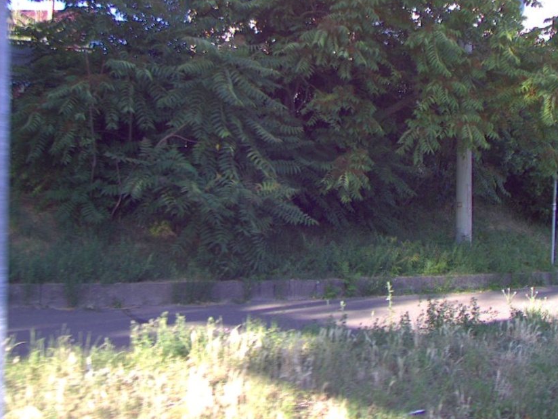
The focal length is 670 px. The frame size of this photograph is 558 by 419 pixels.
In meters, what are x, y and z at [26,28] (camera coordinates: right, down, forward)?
(-0.93, -0.64, 2.44)

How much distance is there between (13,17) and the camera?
2.48 metres

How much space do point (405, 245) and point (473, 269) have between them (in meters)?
1.30

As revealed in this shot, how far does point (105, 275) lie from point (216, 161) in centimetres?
249

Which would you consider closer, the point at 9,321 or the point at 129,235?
the point at 9,321

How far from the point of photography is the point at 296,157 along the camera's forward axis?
11.7 meters

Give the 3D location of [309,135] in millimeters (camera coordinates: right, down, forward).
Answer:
(580, -1423, 13508)

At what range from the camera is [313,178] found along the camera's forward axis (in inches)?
484

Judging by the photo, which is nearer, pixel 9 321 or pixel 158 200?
pixel 9 321

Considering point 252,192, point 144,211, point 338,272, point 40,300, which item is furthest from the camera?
point 338,272

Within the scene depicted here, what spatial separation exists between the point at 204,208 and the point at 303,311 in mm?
2061

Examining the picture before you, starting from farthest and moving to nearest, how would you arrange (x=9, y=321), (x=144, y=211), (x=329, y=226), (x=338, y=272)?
(x=329, y=226) > (x=338, y=272) > (x=144, y=211) > (x=9, y=321)

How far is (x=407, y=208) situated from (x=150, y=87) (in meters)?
7.63

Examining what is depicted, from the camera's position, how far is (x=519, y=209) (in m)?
20.3

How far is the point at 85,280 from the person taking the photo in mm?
9247

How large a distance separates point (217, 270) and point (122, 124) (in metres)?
4.43

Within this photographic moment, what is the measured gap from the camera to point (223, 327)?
7.79 metres

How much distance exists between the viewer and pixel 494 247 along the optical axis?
14.9m

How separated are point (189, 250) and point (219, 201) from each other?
251cm

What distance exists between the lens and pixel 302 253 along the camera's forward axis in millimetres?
11928

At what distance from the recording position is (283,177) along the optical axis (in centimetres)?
1108

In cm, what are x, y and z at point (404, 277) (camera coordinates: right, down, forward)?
(221, 117, 1212)

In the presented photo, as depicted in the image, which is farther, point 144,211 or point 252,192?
point 144,211
